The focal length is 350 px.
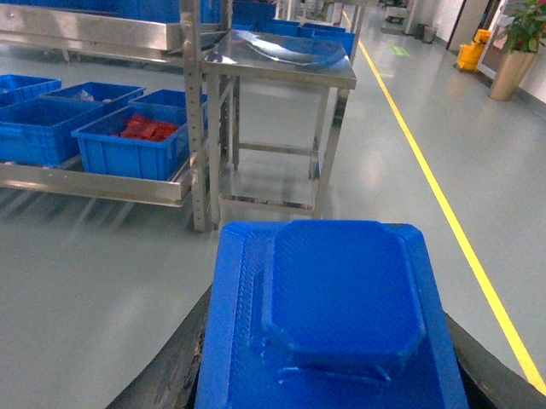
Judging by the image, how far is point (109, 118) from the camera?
1.456m

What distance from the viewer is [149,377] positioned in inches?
2.50

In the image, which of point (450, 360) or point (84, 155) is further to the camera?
point (84, 155)

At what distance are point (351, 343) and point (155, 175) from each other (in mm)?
1345

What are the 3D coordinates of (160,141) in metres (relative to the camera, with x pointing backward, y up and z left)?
(-1.529, 0.317, 0.530)

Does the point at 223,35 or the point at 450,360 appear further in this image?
the point at 223,35

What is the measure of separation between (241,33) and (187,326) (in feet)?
5.864

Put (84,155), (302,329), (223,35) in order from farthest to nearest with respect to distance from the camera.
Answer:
(223,35)
(84,155)
(302,329)

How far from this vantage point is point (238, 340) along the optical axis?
0.066 metres

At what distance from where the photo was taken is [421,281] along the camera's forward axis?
0.069m

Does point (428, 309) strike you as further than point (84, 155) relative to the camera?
No

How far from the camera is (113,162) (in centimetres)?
128.8

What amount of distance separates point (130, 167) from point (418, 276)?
4.502 ft

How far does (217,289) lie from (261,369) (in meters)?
0.018

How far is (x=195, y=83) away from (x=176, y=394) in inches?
49.17

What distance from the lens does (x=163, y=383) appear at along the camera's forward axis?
0.202ft

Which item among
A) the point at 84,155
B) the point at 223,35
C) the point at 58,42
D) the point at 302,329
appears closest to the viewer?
the point at 302,329

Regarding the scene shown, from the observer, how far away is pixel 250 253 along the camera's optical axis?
7.3 centimetres

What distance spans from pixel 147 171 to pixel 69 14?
530mm

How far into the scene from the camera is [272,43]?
153.1 centimetres

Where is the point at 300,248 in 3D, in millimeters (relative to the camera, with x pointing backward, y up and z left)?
(-70, -7, -4)

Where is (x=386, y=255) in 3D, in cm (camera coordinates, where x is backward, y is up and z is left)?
(-7.0, -0.9, -2.2)

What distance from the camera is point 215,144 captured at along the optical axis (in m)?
1.377
